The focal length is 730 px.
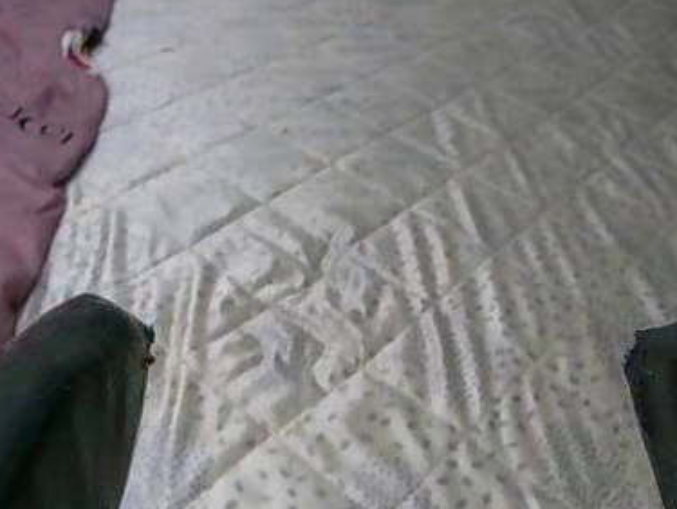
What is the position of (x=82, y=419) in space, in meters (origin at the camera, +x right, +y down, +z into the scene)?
(-0.026, 0.017, 0.074)

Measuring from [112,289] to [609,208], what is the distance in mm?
488

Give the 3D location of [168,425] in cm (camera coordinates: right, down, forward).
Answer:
(-11.5, 11.6, 48.9)

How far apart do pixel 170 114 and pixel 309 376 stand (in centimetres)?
36.6

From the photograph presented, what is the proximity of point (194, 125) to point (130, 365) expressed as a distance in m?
0.696

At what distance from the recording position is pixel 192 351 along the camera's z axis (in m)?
0.541

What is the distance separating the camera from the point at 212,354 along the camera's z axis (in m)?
0.540

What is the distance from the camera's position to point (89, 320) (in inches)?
3.25

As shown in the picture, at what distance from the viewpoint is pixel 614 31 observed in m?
1.078

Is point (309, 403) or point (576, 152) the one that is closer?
point (309, 403)

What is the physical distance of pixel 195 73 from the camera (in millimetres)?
841

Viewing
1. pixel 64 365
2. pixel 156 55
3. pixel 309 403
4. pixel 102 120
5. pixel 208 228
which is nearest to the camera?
pixel 64 365

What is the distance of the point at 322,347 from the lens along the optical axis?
55.9 centimetres

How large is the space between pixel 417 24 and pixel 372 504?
72.4 centimetres

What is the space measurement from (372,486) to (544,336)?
0.692ft

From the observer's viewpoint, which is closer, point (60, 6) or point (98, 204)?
point (98, 204)

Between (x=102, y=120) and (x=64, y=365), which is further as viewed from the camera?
(x=102, y=120)

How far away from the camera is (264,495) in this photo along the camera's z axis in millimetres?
459

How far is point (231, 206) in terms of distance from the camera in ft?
2.204

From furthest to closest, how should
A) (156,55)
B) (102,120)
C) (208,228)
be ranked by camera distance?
1. (156,55)
2. (102,120)
3. (208,228)

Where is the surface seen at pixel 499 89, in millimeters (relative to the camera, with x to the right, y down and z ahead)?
(194, -198, 905)

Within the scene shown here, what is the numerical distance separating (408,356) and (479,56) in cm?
53.2

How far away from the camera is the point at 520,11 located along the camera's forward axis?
3.561ft
